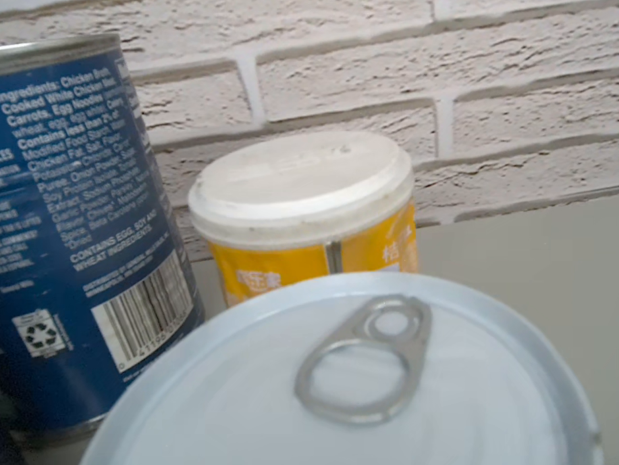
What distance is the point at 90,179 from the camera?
0.143 metres

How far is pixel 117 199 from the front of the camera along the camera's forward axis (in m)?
0.151

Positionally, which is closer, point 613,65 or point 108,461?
point 108,461

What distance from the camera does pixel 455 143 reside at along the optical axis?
0.349 meters

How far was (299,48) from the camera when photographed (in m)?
0.325

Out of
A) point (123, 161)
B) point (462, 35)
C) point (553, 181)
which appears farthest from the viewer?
point (553, 181)

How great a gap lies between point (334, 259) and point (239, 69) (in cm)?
24.9

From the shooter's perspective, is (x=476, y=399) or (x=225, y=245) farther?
(x=225, y=245)

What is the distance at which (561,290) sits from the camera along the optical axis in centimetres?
17.7

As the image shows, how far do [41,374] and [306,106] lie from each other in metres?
0.243

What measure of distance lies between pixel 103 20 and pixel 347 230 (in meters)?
0.283

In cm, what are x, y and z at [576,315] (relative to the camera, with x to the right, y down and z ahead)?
(10.3, 3.0, 16.2)

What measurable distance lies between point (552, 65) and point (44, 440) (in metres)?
0.359

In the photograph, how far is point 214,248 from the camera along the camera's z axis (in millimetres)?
127

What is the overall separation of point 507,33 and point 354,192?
26.6 cm

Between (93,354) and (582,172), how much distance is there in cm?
36.6

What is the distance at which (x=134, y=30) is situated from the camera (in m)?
0.324

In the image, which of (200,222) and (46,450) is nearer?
(200,222)

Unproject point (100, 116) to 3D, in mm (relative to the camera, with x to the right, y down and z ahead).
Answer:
(-60, -31, 145)

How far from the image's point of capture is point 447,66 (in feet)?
1.066

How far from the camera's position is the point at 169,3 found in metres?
0.317

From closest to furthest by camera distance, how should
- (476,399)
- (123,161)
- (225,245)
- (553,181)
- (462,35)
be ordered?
(476,399) < (225,245) < (123,161) < (462,35) < (553,181)

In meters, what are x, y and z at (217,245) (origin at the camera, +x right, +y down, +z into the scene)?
(-0.023, 0.003, 0.124)
